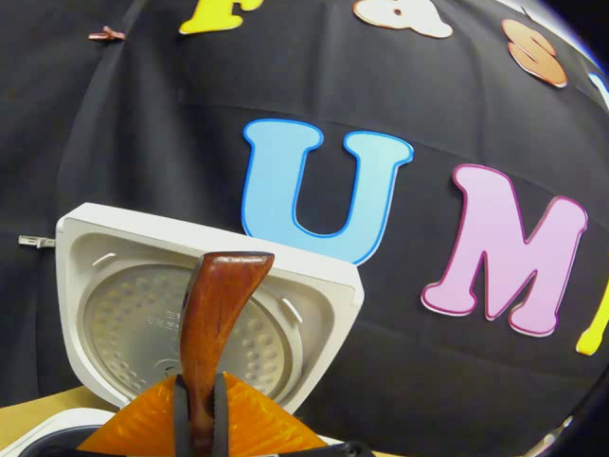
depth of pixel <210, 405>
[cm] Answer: Around 10.3cm.
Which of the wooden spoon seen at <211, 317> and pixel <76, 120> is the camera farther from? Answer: The more distant is pixel <76, 120>.
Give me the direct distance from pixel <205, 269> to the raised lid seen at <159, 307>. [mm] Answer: approx 129mm
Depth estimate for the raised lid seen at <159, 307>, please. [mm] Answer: It's about 199mm away.
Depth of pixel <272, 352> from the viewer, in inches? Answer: I'd say 8.1in.
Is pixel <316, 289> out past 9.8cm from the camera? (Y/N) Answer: Y
